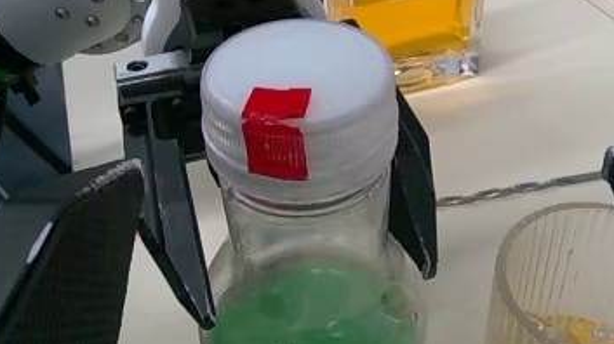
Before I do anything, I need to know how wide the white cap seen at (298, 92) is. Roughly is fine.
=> Approximately 35 mm.
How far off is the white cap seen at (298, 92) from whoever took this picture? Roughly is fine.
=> Approximately 124 mm.
